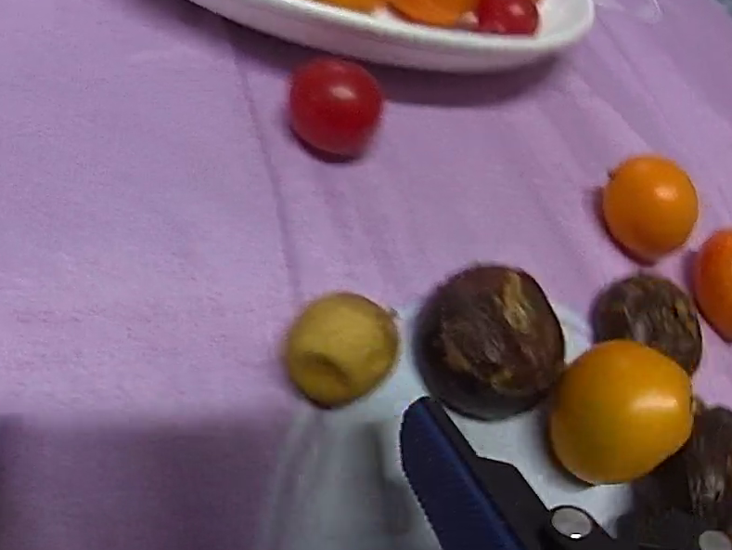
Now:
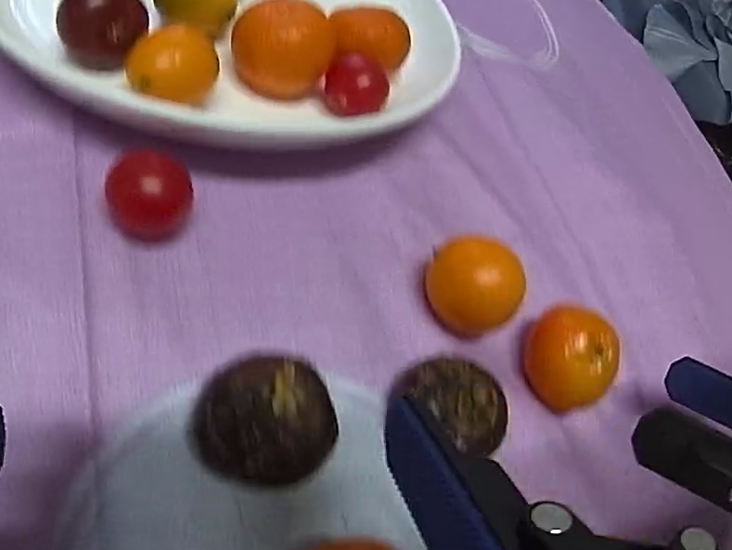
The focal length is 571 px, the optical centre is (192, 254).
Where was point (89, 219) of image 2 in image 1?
[268, 136]
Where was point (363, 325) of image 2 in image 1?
[554, 247]
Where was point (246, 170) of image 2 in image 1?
[414, 95]
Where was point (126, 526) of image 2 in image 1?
[352, 472]
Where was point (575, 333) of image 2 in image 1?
out of view
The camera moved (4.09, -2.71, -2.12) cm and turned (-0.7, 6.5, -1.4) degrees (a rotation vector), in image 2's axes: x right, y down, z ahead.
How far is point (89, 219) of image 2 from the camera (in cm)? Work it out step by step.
Same point in image 1: (268, 136)
Lens distortion: small
Without the rotation = (268, 136) rotated by (0.7, -6.5, 1.4) degrees = (206, 131)
Shift in x = 206 - 89 = 117 px
Pixels from centre = 206 - 192 = 14 px
Depth = (focal length × move right - pixels from centre × move ahead) / shift = (571 × 4.09 - 14 × (-2.12)) / 117 = (2335.39 - (-29.68)) / 117 = 2365.07 / 117 = 20.2 cm
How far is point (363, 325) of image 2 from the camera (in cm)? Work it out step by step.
Same point in image 1: (554, 247)
Lens distortion: too large to triangulate
Estimated depth ≈ 19.8 cm
